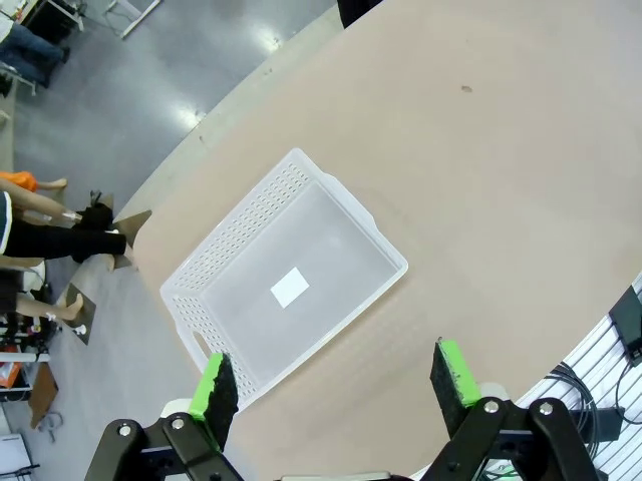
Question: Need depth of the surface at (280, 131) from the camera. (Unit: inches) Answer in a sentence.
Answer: Relative to the camera, the surface at (280, 131) sits at a depth of 21.6 in.

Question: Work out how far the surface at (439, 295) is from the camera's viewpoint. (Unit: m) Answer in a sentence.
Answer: The surface at (439, 295) has a depth from the camera of 0.431 m.

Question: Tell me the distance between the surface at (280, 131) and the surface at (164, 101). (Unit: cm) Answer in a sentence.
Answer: The direct distance between the surface at (280, 131) and the surface at (164, 101) works out to 178.3 cm.

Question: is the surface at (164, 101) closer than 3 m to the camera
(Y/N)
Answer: Y

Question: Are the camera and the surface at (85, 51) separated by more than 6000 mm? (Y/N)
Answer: N

